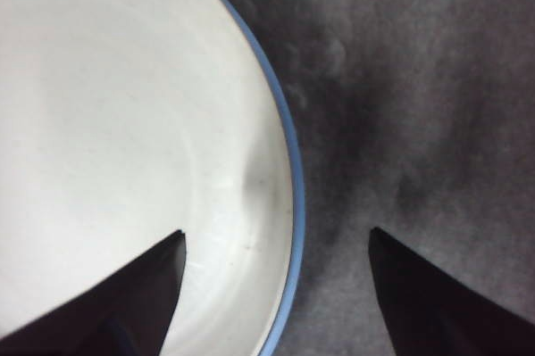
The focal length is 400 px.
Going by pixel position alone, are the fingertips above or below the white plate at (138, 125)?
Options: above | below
below
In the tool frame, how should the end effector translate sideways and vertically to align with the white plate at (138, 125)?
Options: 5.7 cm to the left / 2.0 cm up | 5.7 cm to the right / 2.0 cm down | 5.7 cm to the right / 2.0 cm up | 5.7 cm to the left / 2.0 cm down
5.7 cm to the left / 2.0 cm up
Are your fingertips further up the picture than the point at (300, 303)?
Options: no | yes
yes
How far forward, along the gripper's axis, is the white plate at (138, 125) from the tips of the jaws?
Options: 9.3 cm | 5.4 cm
5.4 cm
